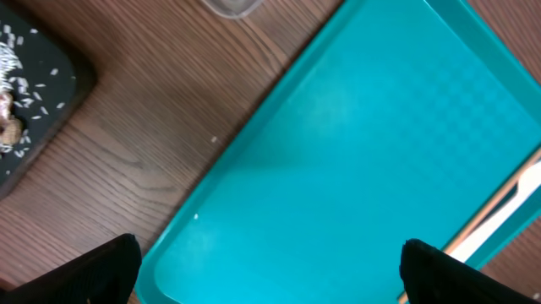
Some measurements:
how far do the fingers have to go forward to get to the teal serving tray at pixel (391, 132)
17.7 cm
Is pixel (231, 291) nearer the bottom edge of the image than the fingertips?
yes
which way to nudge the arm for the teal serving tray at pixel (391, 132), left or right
right
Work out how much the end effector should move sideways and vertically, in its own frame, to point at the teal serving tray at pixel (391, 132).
right: 11.7 cm and down: 2.7 cm
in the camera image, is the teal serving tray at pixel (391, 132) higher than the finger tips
yes
